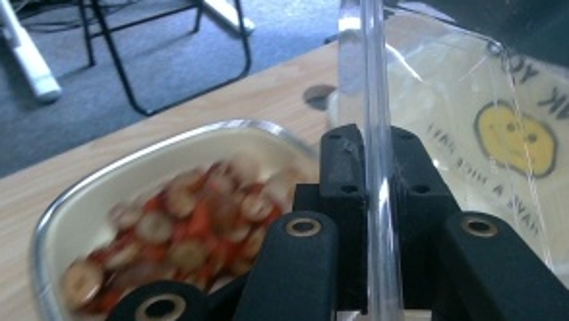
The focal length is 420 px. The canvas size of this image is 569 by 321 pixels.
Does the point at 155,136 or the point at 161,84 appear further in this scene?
the point at 161,84

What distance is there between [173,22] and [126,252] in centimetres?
169.7

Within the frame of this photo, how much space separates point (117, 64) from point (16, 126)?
0.374 metres

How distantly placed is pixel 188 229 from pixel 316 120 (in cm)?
28.1

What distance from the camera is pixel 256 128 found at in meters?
0.253

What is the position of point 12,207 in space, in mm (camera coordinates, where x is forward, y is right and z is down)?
(372, -225, 39)

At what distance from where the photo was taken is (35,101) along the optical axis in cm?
137.8

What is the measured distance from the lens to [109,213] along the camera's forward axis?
0.232 meters

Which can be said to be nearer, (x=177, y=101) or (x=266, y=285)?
(x=266, y=285)

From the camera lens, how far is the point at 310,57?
53.9 cm

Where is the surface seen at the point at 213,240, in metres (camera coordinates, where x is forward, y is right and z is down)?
(0.192, -0.031, 0.036)

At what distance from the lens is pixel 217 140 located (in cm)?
25.3

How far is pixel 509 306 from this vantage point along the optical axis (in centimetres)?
5.4

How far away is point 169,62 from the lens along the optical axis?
1.531m

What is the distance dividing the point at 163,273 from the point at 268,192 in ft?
0.211

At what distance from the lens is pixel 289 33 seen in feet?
5.558

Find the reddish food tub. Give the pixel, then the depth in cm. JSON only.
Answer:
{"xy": [149, 227], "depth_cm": 19.6}

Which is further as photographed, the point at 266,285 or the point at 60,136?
the point at 60,136
